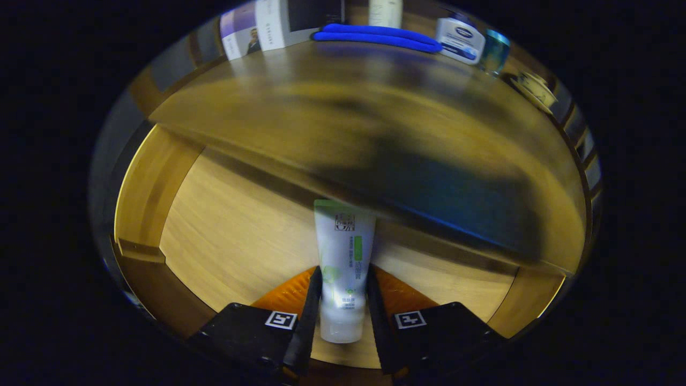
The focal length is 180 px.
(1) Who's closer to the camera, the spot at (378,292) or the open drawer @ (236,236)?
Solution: The spot at (378,292).
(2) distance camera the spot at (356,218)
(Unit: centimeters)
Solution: Around 11.9 centimeters.
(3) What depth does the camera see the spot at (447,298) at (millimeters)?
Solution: 128 millimeters, roughly.
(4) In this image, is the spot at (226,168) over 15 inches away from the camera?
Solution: No.
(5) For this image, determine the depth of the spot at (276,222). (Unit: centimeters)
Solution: I'd say 15.3 centimeters.
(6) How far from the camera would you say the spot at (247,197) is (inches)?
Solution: Approximately 6.3 inches.
